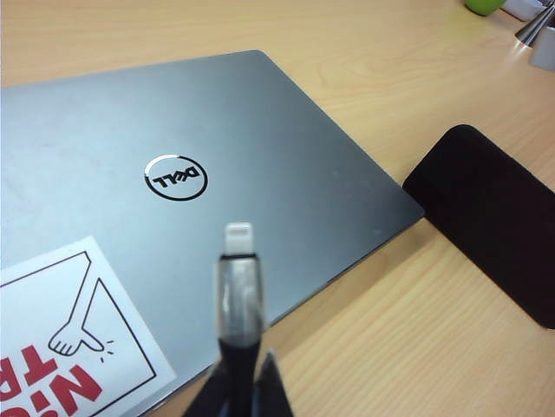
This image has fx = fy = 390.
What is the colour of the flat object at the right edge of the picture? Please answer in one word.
Black
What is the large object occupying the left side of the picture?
A closed laptop
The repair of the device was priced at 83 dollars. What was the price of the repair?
83 dollars
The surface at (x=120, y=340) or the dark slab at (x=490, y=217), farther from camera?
The dark slab at (x=490, y=217)
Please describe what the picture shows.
A closed grey Dell laptop with a white and red sticker lies on a light wooden table beside a flat black object, with a blurred metallic-tipped tool in the foreground.
